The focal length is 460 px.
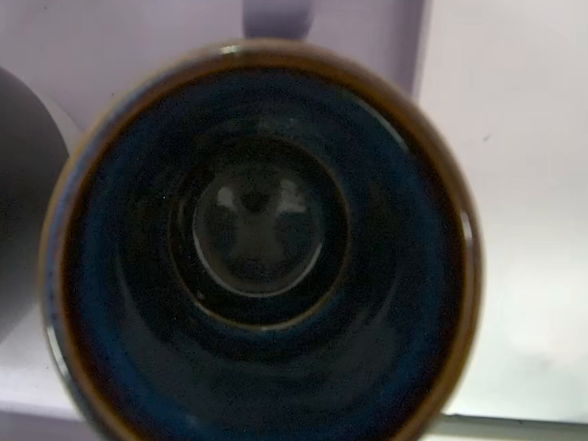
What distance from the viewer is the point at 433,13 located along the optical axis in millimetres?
151

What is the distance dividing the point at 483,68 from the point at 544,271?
0.225ft

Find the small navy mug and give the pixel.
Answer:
(260, 267)

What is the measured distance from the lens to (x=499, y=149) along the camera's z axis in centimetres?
16.0

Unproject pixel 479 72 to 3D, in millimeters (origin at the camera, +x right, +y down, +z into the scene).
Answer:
(60, -46, 155)

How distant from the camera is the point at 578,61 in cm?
15.8

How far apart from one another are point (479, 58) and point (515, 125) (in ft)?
0.079

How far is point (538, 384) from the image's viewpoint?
17.3 cm

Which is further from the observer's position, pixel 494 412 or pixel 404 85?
pixel 494 412

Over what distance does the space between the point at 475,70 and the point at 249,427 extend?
0.129 m

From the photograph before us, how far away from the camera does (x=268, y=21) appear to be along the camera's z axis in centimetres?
8.7

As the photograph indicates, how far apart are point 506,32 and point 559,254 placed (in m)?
0.073

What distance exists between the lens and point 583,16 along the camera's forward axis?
0.511 feet

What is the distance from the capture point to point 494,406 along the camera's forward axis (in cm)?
17.3

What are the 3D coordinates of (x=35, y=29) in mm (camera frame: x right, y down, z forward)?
(-84, -58, 137)

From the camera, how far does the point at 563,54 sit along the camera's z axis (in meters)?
0.157
